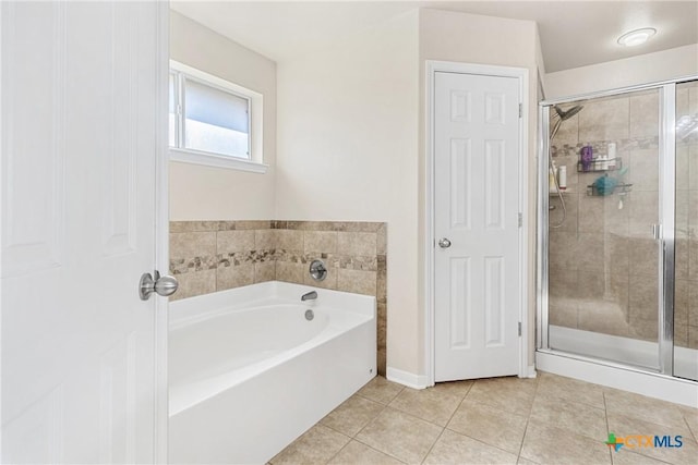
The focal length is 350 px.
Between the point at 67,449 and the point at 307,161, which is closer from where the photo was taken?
the point at 67,449

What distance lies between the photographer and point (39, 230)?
54cm

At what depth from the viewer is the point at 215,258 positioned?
8.14 ft

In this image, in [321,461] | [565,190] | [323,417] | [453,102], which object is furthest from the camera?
[565,190]

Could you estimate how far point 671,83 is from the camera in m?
2.19

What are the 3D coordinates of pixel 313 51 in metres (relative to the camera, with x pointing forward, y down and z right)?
(2.69, -1.38, -0.27)

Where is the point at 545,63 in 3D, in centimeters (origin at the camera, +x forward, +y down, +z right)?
(297, -142, 166)

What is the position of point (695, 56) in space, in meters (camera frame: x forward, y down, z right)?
(2.64, -1.32, 2.59)

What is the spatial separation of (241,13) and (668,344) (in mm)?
3444

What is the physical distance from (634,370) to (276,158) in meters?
2.91

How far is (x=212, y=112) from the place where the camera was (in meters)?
2.60

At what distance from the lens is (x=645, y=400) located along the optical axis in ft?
6.91

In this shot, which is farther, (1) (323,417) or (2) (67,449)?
(1) (323,417)

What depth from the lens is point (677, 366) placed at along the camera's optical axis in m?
2.21

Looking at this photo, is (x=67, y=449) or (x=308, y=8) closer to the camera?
(x=67, y=449)

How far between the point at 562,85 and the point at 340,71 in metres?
2.03

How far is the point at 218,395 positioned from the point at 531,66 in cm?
262

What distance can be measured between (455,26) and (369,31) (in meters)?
0.57

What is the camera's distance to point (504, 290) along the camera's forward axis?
7.78 ft

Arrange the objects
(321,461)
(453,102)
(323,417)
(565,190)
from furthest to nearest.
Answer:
(565,190) → (453,102) → (323,417) → (321,461)

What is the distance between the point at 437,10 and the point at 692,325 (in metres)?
2.66

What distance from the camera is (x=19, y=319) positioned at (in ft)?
1.61

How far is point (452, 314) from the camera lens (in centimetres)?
233
